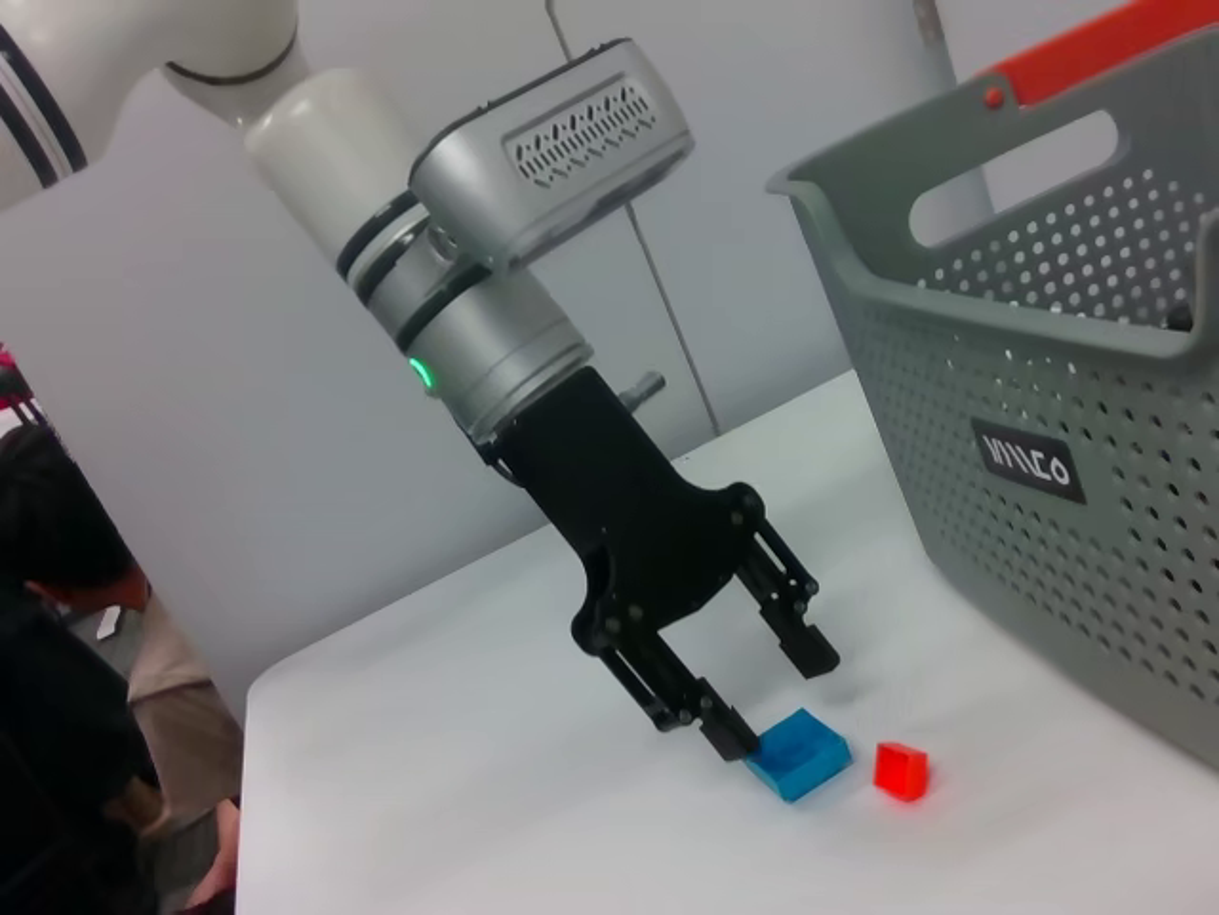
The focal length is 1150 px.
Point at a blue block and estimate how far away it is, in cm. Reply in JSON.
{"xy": [802, 753], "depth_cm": 44.6}
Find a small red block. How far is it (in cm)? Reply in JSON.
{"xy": [903, 767], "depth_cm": 41.5}
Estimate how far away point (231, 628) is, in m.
0.785
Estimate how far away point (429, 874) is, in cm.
49.3
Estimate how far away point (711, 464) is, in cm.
78.4
